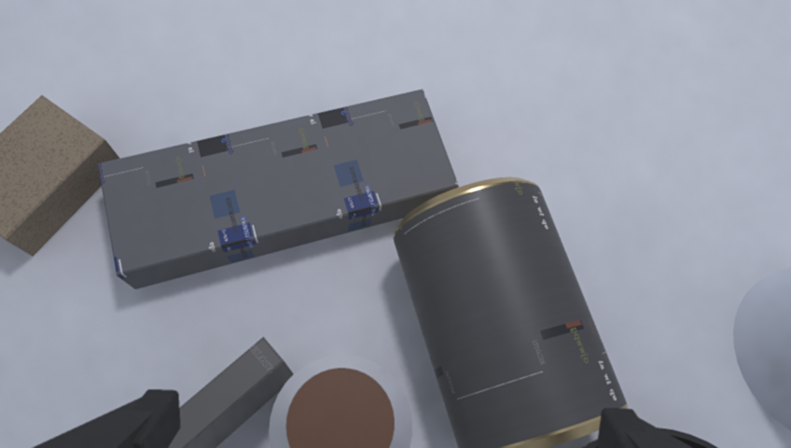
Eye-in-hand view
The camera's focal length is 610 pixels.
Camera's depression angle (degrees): 70
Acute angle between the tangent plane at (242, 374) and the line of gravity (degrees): 90
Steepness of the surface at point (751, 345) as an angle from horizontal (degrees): 90
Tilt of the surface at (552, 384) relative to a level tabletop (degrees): 3
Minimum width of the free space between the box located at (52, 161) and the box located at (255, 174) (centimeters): 0.6
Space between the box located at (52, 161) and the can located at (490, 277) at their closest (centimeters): 15.1
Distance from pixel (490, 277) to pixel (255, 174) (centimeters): 13.0
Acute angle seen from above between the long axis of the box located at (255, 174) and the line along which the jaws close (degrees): 20
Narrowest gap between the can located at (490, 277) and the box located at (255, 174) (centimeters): 1.5
